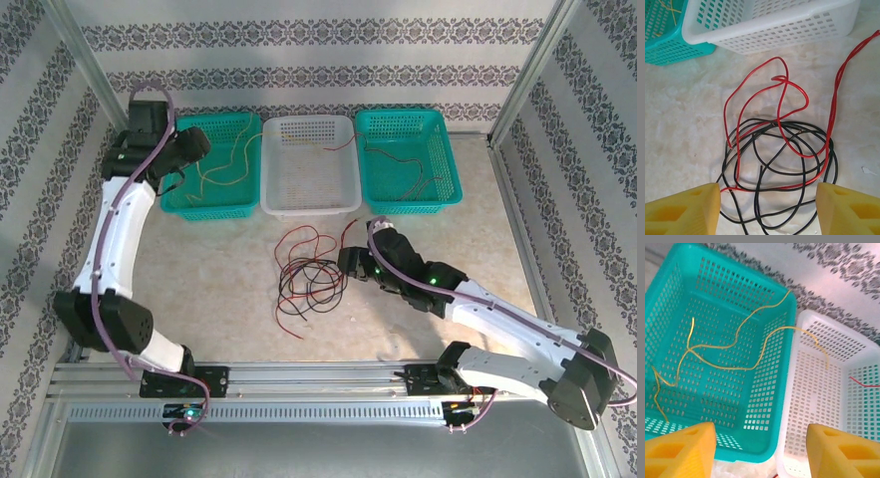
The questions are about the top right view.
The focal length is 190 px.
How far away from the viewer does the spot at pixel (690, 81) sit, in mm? 424 mm.
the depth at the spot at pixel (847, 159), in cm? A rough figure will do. 23 cm.
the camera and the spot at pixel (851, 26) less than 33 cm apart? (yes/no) Yes.
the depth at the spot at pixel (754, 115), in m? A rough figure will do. 0.31 m.
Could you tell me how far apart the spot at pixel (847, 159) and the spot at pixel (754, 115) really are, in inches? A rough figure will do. 6 in.
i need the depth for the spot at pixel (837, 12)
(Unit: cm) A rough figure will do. 20 cm.
